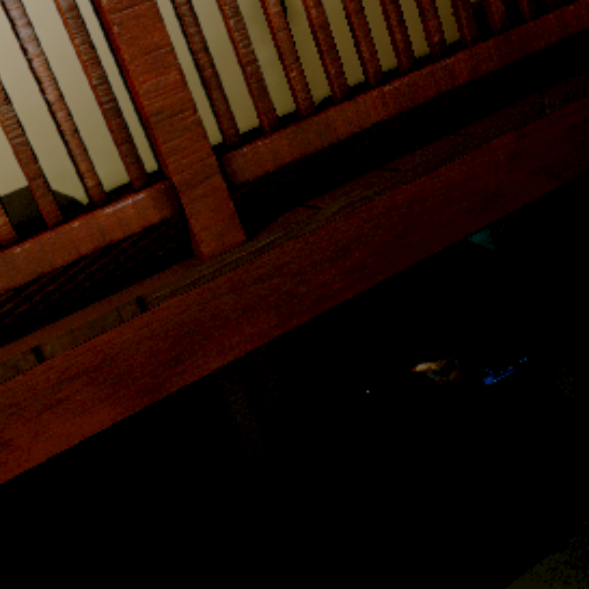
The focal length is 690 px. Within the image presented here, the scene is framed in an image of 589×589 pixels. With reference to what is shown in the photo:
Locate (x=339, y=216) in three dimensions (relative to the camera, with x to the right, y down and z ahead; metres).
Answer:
(0.09, -0.17, 1.44)

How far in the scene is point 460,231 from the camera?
157 centimetres

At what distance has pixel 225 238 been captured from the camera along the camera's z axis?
1339 mm

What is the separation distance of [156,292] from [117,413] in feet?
0.80

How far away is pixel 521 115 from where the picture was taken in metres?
1.58

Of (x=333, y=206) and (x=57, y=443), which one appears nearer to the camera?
(x=57, y=443)

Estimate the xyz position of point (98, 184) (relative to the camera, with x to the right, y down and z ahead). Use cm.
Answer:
(-37, -21, 124)

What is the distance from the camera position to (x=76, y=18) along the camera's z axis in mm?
1167

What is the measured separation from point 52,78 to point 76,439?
0.66 meters

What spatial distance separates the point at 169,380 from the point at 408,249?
588 mm

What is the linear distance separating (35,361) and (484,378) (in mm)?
4342

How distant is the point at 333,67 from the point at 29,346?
2.65 ft

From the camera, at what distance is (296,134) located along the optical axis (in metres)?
1.37

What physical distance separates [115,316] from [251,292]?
27cm

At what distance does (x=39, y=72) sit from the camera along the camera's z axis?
1159 mm

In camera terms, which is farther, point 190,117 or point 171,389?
point 171,389

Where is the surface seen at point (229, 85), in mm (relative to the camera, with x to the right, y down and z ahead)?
(-276, -869, 2786)

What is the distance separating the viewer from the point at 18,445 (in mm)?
1244

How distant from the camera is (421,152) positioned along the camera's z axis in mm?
1551

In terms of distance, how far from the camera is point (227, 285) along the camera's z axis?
1.36 metres
